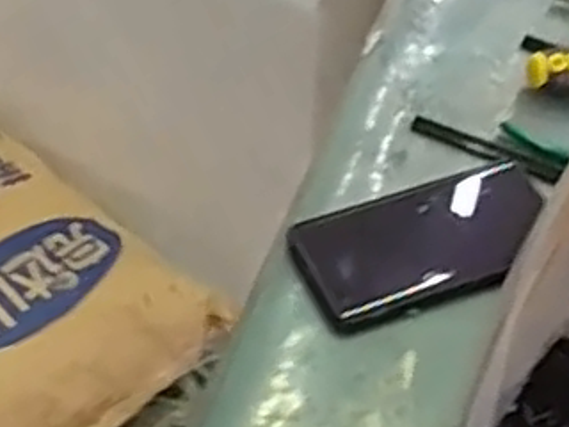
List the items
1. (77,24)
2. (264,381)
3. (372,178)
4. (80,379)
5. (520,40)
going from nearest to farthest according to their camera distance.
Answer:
(264,381), (372,178), (520,40), (80,379), (77,24)

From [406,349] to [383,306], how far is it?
0.03 meters

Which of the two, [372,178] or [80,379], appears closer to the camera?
[372,178]

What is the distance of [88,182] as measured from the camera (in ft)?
5.15

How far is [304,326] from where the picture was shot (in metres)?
0.60

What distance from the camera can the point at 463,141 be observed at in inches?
28.48

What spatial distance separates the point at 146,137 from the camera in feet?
5.01

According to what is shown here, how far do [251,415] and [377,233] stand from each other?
144 mm

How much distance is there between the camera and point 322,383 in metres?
0.58

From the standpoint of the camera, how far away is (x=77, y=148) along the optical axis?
1549mm

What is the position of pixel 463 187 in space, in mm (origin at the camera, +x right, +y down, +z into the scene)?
(110, -16, 666)

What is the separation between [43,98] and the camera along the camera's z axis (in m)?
1.52

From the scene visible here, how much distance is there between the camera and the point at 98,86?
149.5 centimetres

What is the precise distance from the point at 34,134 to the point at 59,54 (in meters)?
0.14

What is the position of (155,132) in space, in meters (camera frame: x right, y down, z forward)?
(-0.187, -0.117, 1.520)

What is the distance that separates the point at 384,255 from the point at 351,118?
126 mm

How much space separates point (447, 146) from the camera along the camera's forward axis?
72.4cm

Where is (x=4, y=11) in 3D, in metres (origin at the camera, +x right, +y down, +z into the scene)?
(-0.390, -0.281, 1.439)

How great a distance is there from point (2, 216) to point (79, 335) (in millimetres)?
188

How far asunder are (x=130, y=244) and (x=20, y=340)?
0.657 feet

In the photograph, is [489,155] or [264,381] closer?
[264,381]

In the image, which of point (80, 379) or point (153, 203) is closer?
point (80, 379)

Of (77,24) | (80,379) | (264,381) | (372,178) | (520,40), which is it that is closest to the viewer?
(264,381)
